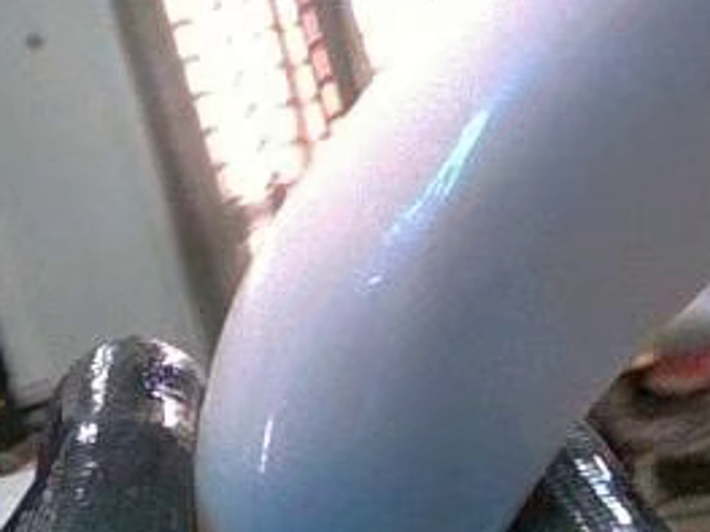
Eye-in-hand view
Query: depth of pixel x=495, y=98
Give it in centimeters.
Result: Depth: 6.3 centimeters.
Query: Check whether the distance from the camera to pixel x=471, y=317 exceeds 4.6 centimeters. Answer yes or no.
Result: Yes
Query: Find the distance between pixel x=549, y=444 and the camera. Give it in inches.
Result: It's about 2.6 inches away.
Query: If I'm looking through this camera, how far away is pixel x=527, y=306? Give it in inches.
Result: Roughly 2.5 inches from the viewpoint.
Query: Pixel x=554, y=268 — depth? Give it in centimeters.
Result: It's about 6.2 centimeters away.
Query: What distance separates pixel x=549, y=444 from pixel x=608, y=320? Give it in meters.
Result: roughly 0.008 meters
